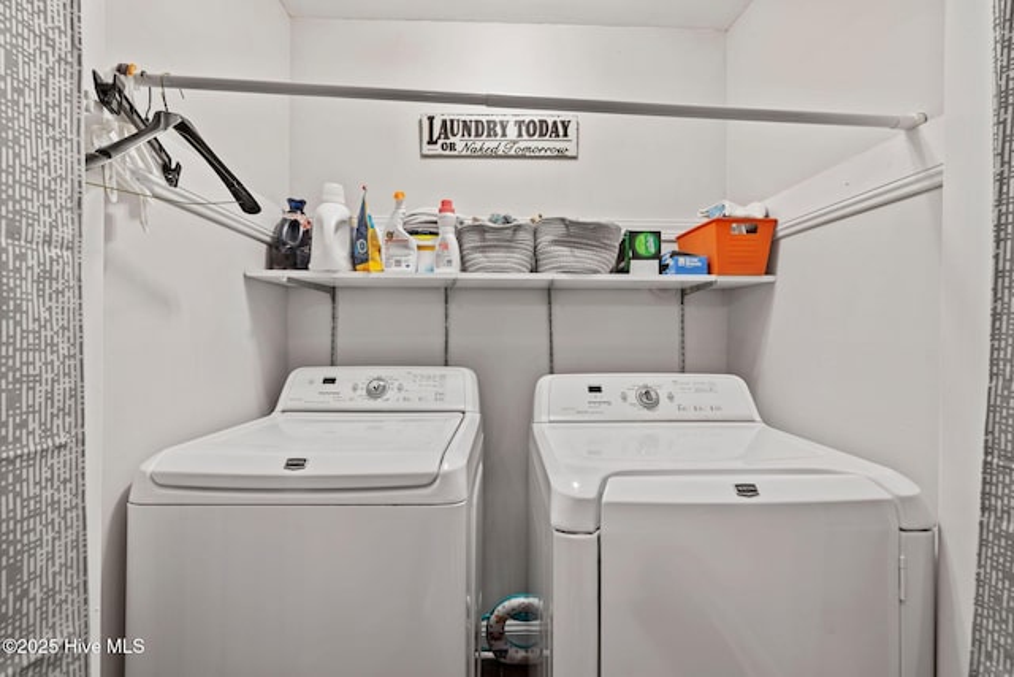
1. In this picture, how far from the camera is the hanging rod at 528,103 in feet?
3.7
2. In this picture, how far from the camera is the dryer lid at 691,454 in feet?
4.0
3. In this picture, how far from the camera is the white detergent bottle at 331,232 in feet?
5.2
